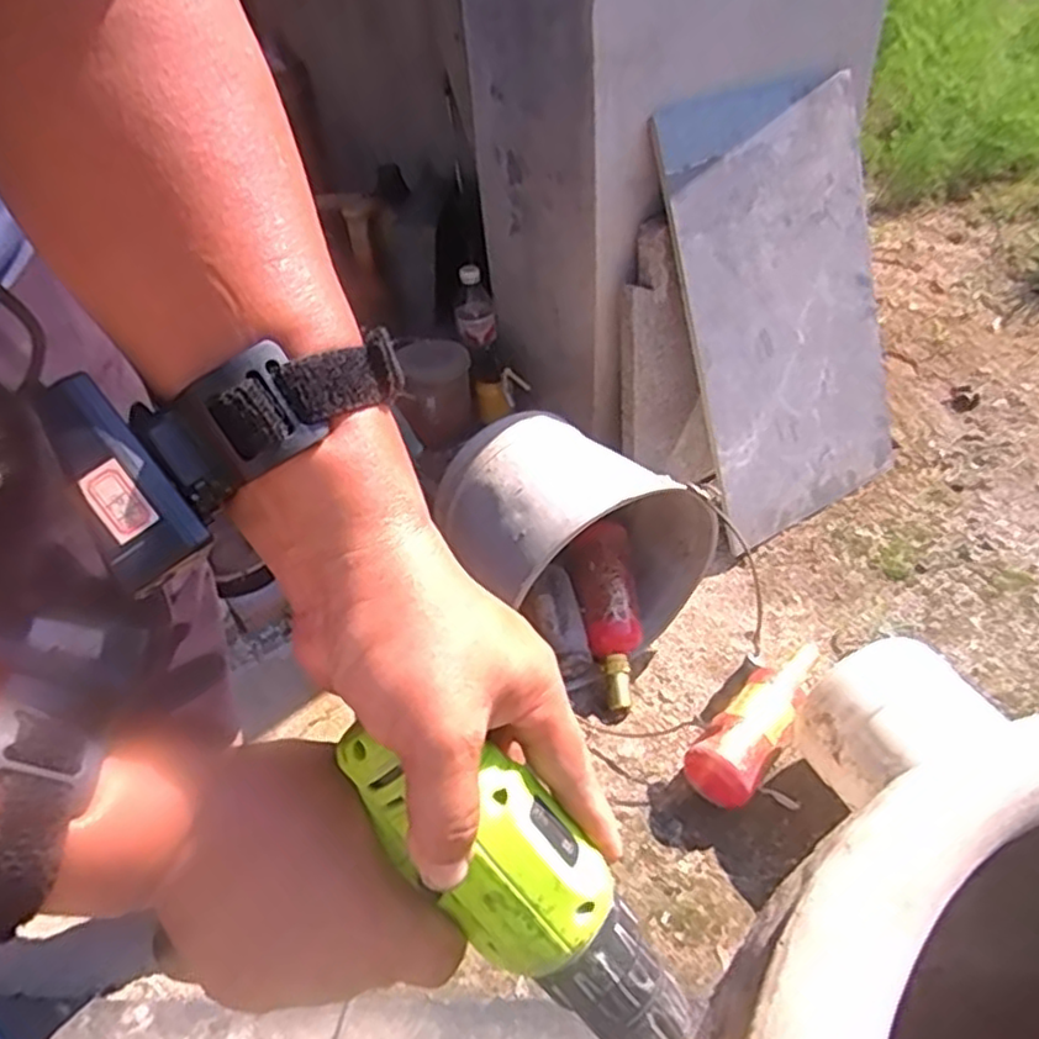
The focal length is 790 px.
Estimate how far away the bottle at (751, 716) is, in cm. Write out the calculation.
Edge pixels: (816, 644), (702, 797)
True span: about 22.3 cm
Apparent span = sqrt((816 - 702)^2 + (797 - 644)^2) = 191 px
Distance = focal length * true span / apparent span = 790 * 22.3 / 191 = 92.2 cm
